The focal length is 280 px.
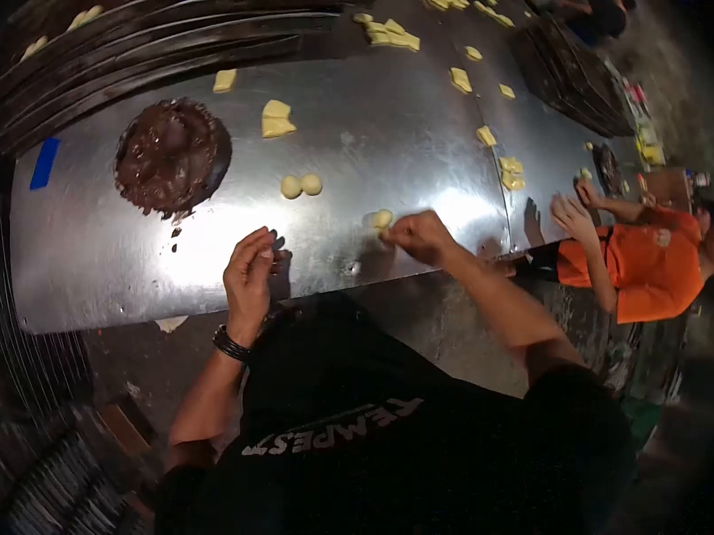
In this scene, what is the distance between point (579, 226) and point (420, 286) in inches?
35.63

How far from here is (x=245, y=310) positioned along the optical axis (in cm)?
30.5

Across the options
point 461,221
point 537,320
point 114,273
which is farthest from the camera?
point 461,221

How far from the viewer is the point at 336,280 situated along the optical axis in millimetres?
460

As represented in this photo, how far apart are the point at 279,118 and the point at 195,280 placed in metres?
0.309

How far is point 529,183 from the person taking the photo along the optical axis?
590mm

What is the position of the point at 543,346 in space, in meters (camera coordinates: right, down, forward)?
(0.249, 0.106, 0.293)

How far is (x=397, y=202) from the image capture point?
18.93 inches

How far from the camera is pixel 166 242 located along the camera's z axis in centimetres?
37.0

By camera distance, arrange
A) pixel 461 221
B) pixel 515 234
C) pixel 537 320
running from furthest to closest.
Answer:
pixel 515 234
pixel 461 221
pixel 537 320

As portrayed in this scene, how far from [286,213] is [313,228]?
0.052 metres

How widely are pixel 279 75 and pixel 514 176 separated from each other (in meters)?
0.574

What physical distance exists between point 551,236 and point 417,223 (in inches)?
20.70

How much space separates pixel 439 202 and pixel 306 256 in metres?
0.275

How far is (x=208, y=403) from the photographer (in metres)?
0.276

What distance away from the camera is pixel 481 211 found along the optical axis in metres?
0.543

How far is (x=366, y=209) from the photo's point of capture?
1.528 feet

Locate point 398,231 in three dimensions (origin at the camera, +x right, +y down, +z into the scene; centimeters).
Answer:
(5.9, -5.0, 38.2)

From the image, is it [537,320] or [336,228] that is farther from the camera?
[336,228]

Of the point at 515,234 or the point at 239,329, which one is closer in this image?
the point at 239,329

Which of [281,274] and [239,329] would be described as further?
[281,274]

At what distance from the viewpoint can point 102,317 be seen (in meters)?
0.332

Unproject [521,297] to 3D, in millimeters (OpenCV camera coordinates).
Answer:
(223, 42, 321)
